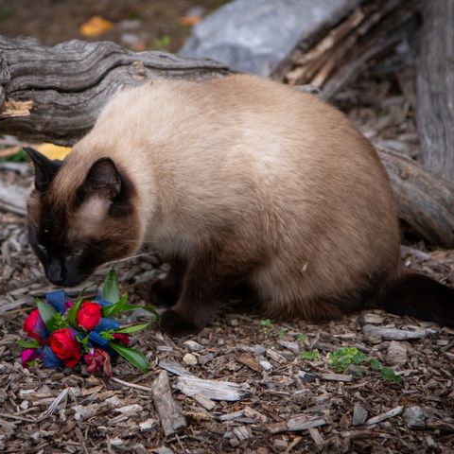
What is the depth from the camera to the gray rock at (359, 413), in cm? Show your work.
Opposite edges: (358, 401), (355, 425)
Real size across the line of sight ≈ 11.6 cm
Size in pixels = sqrt((358 - 355)^2 + (425 - 401)^2) = 24 px
Focal length ≈ 670 px
Distance = focal length * real size / size in pixels = 670 * 11.6 / 24 = 323.8 cm
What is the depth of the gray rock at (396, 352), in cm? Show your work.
Opposite edges: (396, 341), (396, 366)
Real size across the line of sight ≈ 13.9 cm
Size in pixels = 366 - 341 = 25 px
Distance = focal length * real size / size in pixels = 670 * 13.9 / 25 = 372.5 cm
